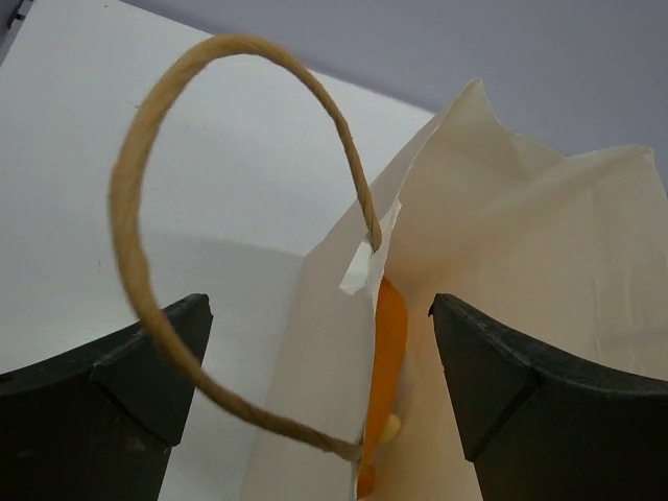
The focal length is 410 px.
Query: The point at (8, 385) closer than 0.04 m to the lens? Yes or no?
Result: No.
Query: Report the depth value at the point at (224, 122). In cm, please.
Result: Approximately 47.5 cm.
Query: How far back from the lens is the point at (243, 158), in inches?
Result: Approximately 18.5 in.
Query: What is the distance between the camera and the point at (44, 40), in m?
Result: Approximately 0.431 m.
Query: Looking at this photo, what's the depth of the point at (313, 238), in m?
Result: Approximately 0.471 m.
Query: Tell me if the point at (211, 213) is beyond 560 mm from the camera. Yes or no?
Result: No.
